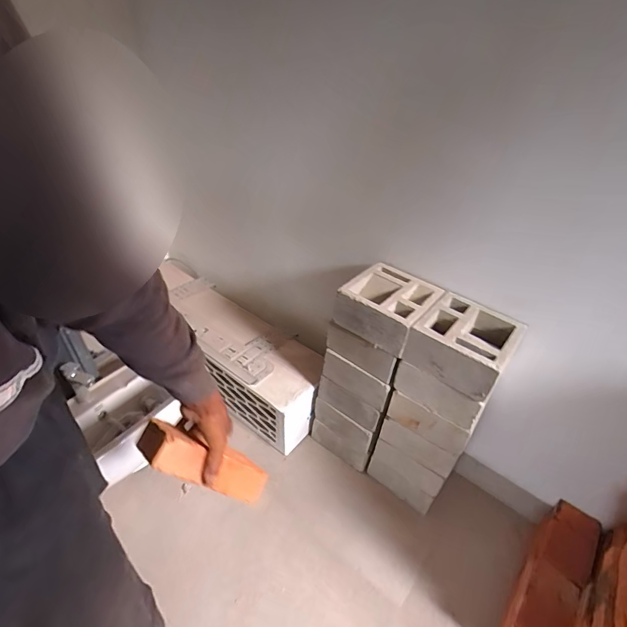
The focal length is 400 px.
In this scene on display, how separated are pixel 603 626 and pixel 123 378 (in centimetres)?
121.1

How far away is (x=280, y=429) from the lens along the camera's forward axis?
1159 millimetres

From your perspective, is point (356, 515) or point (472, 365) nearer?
point (472, 365)

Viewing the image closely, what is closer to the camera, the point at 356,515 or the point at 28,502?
the point at 28,502

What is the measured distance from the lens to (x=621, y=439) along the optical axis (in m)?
0.94

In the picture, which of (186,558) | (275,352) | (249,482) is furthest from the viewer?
(275,352)

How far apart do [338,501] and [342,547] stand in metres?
0.11

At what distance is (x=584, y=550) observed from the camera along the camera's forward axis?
3.113 feet

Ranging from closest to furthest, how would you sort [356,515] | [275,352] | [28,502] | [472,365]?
1. [28,502]
2. [472,365]
3. [356,515]
4. [275,352]

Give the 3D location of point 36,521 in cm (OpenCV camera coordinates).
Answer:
(-25.8, 19.3, 36.9)

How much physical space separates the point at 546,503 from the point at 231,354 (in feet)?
3.19

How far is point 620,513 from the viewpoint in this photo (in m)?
0.94

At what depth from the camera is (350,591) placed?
3.151ft

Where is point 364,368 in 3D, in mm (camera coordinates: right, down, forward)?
(127, 136, 989)

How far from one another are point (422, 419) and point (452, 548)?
39.1 cm

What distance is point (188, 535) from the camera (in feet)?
3.38

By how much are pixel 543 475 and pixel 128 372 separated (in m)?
1.21

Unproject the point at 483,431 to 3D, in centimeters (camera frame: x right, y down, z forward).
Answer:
(50.1, 34.6, 116.7)

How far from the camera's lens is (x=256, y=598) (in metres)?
0.94

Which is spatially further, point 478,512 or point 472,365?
point 478,512

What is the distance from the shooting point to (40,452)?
0.38m

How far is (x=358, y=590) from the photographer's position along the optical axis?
0.96 metres

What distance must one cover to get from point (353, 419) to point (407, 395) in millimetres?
217
